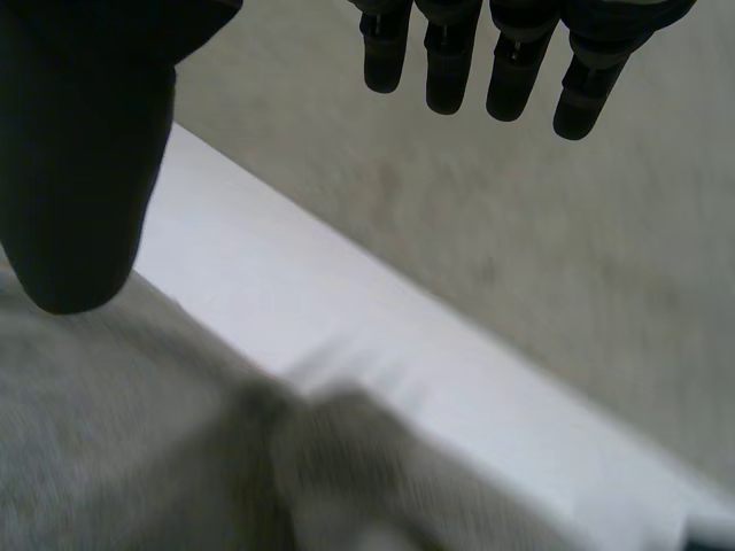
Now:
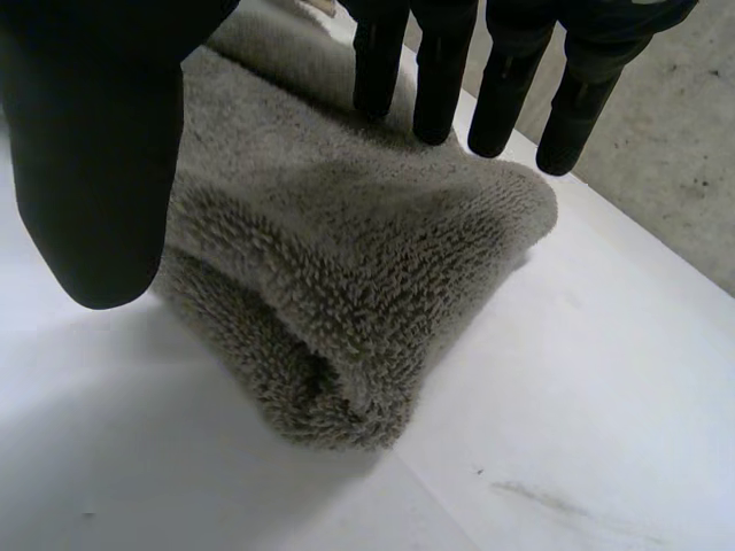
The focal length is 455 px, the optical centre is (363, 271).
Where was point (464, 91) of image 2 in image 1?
[281, 195]
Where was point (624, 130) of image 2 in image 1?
[421, 225]
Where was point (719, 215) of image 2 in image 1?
[506, 292]
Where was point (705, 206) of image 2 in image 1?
[495, 285]
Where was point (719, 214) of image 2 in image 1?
[506, 291]
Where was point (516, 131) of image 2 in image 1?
[332, 230]
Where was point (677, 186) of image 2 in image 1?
[470, 270]
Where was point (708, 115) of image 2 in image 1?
[481, 210]
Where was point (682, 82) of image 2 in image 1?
[457, 184]
